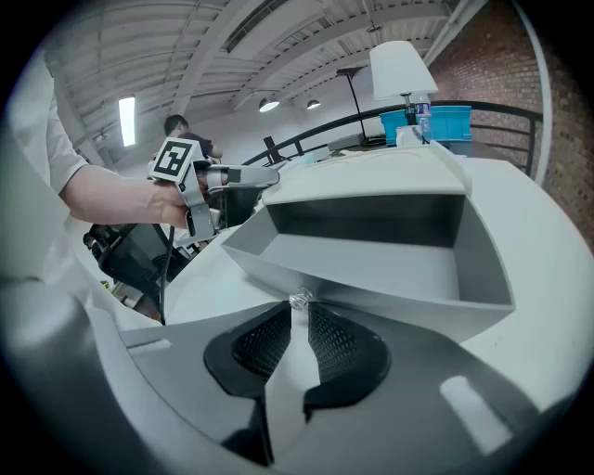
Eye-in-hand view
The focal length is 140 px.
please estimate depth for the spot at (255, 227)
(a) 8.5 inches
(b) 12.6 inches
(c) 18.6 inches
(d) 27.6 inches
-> (a)
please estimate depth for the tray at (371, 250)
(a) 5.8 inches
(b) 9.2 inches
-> (a)
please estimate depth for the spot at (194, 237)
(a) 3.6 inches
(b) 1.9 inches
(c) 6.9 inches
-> (c)
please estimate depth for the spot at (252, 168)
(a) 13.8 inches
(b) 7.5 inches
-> (b)
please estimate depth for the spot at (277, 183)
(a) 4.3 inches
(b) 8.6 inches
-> (b)
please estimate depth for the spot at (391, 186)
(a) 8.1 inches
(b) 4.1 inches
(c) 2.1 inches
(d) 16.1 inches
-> (b)
